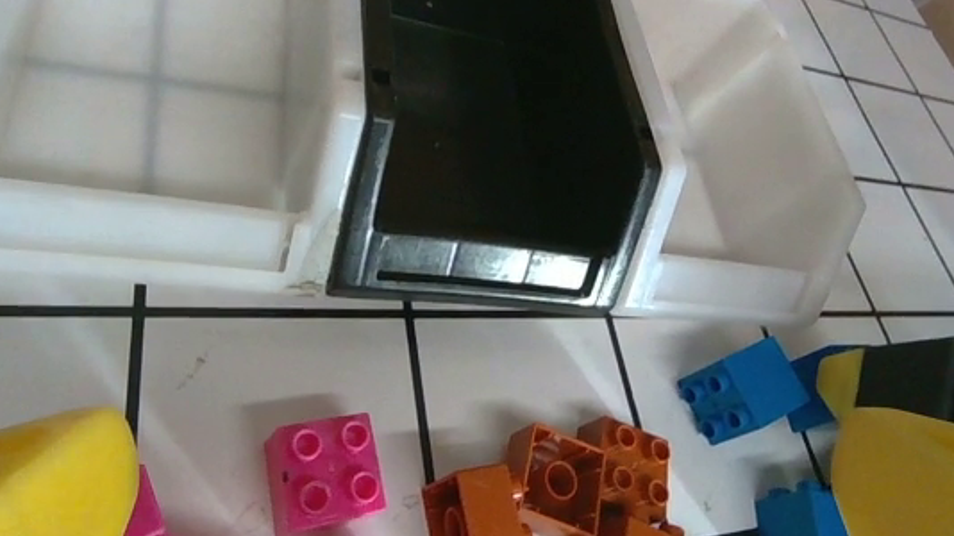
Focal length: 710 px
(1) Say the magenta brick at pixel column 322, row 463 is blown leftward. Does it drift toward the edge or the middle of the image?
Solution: the edge
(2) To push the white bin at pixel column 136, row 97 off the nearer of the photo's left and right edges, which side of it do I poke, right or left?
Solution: right
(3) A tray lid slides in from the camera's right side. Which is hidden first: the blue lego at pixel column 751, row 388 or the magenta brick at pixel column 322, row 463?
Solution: the blue lego
